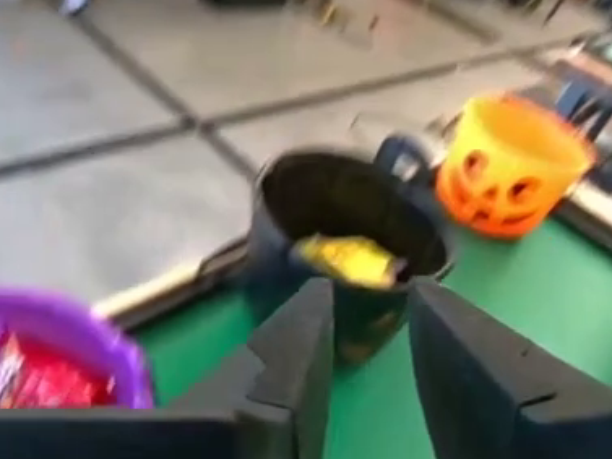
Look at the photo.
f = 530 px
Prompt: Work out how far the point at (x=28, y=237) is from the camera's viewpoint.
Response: 63.3 in

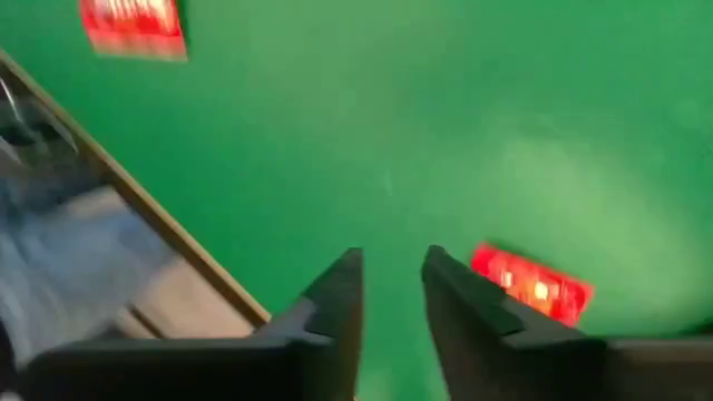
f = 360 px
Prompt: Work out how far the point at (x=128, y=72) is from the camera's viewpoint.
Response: 10.8 in

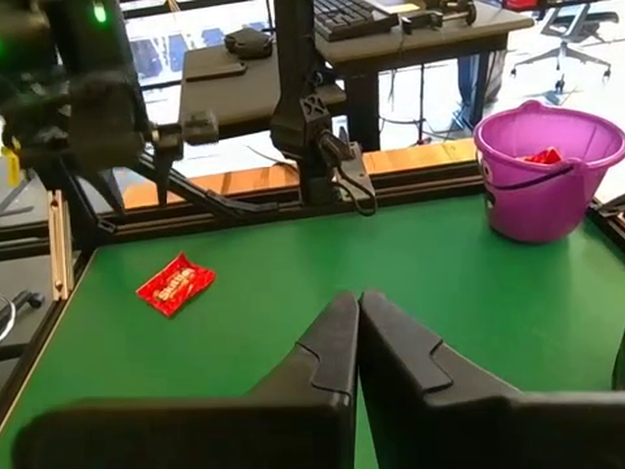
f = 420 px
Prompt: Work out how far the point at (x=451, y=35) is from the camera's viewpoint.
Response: 34.1 in

